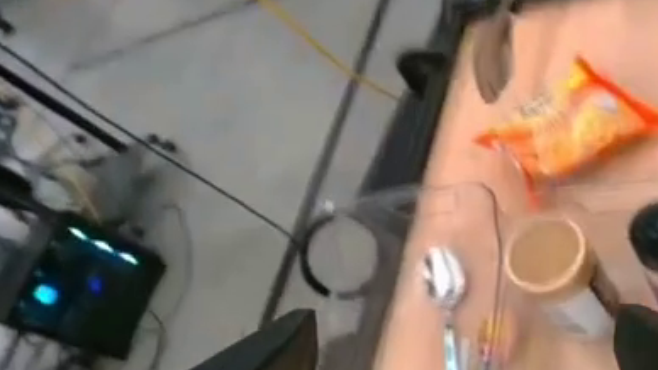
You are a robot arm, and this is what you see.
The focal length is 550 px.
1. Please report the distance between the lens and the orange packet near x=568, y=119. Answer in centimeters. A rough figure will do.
49
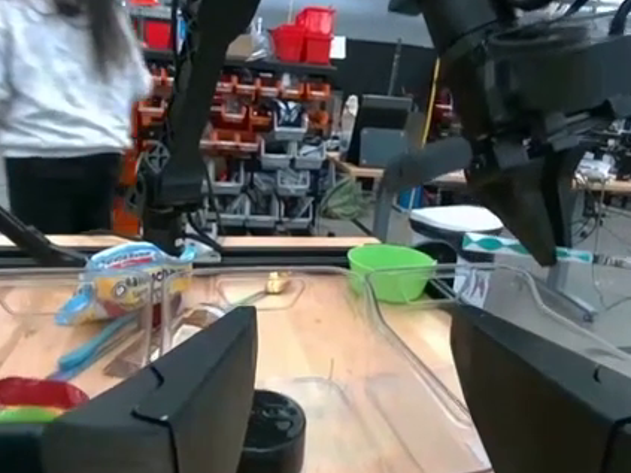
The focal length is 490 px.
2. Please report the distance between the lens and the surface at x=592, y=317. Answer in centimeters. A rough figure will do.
278
